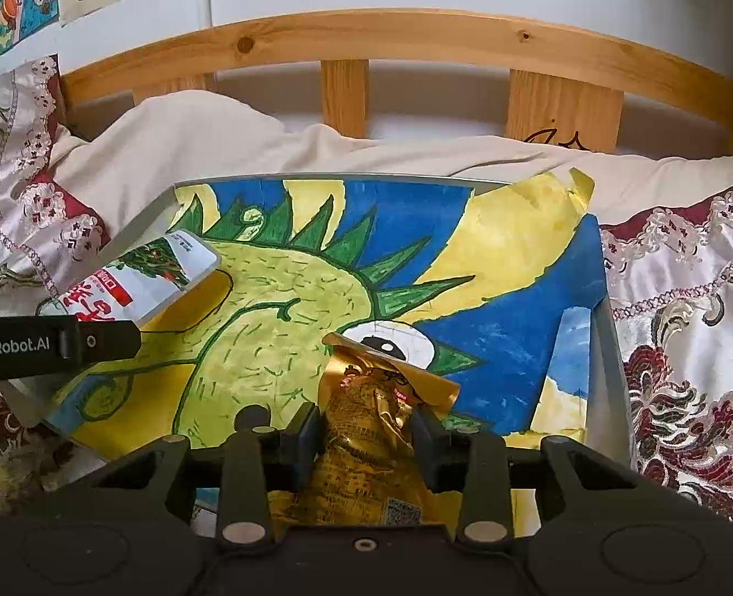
depth from camera for pixel (219, 381)
In mm, please. A rough figure will do. Tell me briefly.
Approximately 220 mm.
how far away is pixel (432, 353) from the camera in this shot
In mm, please. A rough figure will do. Tell me briefly.
It's roughly 219 mm from the lens.
Tell me how far into the scene pixel (373, 436) sits, measured from the camera. In mm, please. A rough figure will do. Tell me briefly.
I'd estimate 131 mm.
Are the camera and pixel (518, 399) separated by more than 300 mm?
no
What distance separates pixel (515, 287) from the camera, in mm? A rough figure will do. Tell me briefly.
I'd say 248 mm.
Tell me the distance between pixel (338, 28) and pixel (219, 381). In mm, please. A rough figure will do. Tell me briefly.
About 343 mm.
what depth is pixel (338, 28) at
In mm, please. A rough figure will do. Tell me briefly.
The depth is 345 mm.
